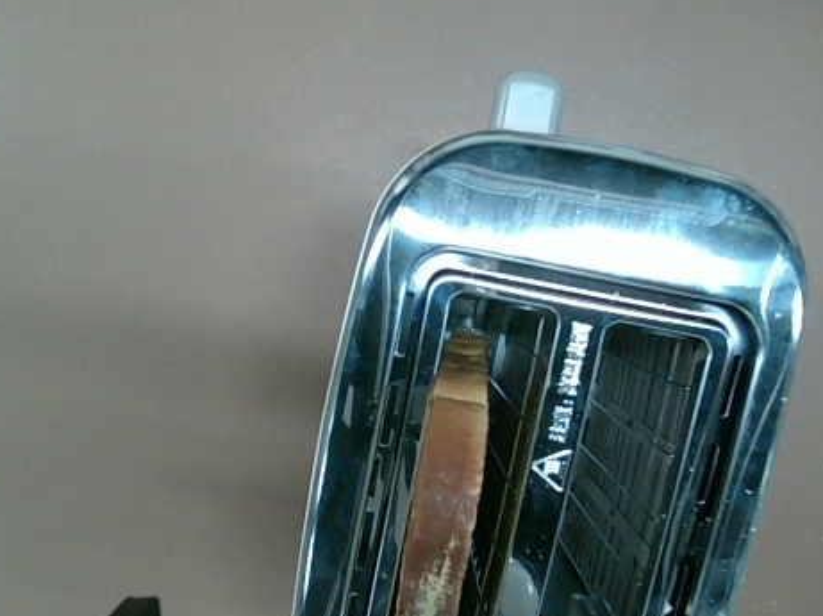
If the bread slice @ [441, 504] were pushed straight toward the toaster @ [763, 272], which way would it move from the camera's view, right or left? Right.
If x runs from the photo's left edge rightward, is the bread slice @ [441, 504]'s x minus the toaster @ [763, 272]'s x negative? Yes.
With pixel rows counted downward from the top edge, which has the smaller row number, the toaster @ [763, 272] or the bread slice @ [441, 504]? The toaster.
